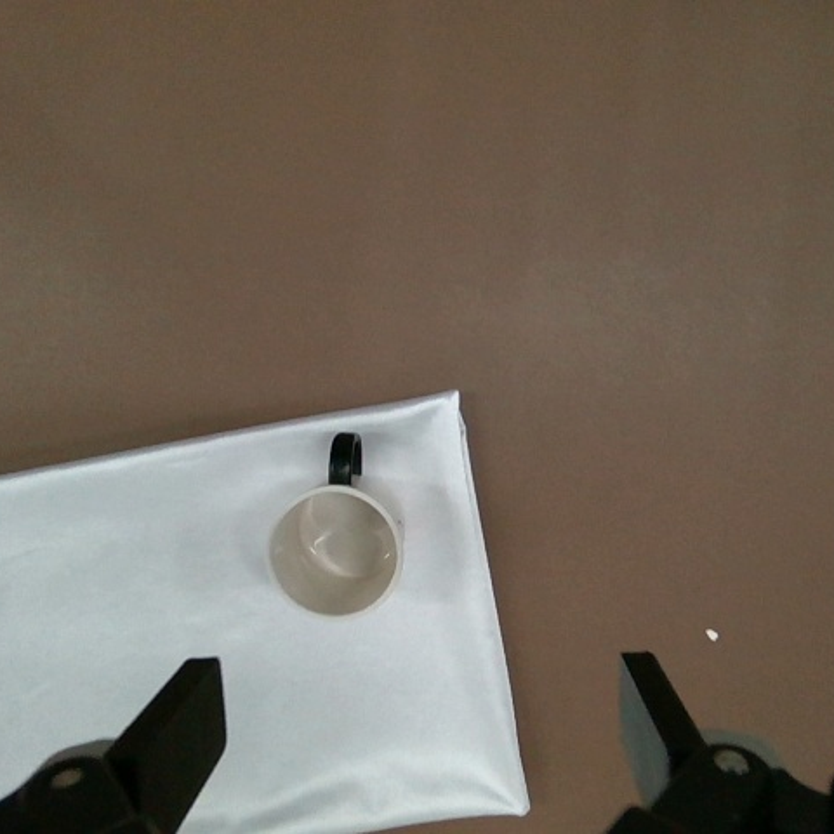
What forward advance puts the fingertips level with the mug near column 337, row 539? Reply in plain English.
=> Depth-wise, along the approach, the mug near column 337, row 539 lies in front of the fingers by 14.7in.
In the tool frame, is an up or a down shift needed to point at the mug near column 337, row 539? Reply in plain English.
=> In the gripper's frame, the vertical direction toward the mug near column 337, row 539 is down.
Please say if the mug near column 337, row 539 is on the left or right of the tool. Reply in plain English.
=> To grasp the mug near column 337, row 539, the jaws have to slide left.
